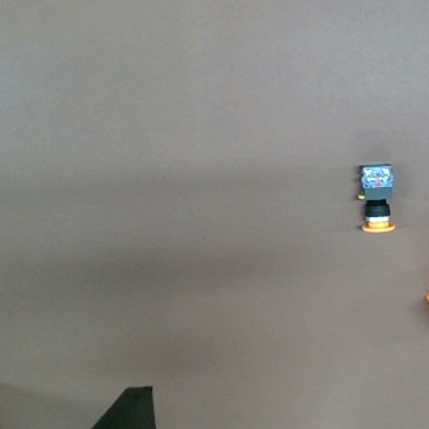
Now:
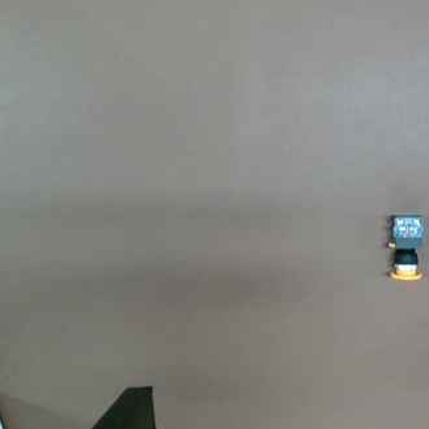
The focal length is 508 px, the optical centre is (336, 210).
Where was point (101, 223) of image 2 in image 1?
[54, 193]
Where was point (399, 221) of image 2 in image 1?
[367, 171]
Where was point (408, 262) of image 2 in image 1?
[380, 213]
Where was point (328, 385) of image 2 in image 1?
[307, 345]
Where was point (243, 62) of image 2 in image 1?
[188, 9]
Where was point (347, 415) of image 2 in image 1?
[328, 373]
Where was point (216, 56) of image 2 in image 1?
[158, 5]
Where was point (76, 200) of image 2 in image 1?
[25, 171]
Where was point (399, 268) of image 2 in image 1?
[371, 221]
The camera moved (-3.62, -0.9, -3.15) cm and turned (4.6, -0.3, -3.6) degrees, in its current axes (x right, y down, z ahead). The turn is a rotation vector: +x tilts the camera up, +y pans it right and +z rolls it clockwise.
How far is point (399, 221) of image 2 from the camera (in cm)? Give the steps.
In image 1: (367, 171)
Lens distortion: small
Corrected for the turn = (367, 171) rotated by (-4.6, 0.3, 3.6) degrees = (371, 214)
Shift in x = 371 - 399 = -28 px
Pixels from centre = 371 - 336 = 35 px
Depth = (focal length · move right - pixels from centre · move ahead) / shift = (508 · (-3.62) - 35 · (-3.15)) / (-28) = (-1838.96 - (-110.25)) / (-28) = -1728.71 / (-28) = 61.7 cm
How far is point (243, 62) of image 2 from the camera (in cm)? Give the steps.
In image 1: (188, 9)
Lens distortion: small
Corrected for the turn = (188, 9) rotated by (-4.6, 0.3, 3.6) degrees = (206, 47)
Shift in x = 206 - 243 = -37 px
Pixels from centre = 206 - 336 = -130 px
Depth = (focal length · move right - pixels from centre · move ahead) / shift = (508 · (-3.62) - (-130) · (-3.15)) / (-37) = (-1838.96 - 409.5) / (-37) = -2248.46 / (-37) = 60.8 cm
